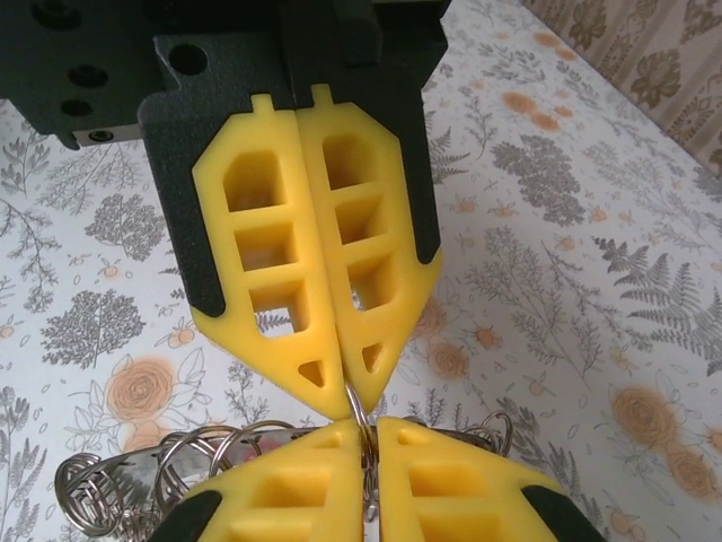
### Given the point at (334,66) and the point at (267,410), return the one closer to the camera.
point at (334,66)

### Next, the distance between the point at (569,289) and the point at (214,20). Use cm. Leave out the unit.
35.1

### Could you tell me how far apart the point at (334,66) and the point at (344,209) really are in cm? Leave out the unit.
2.7

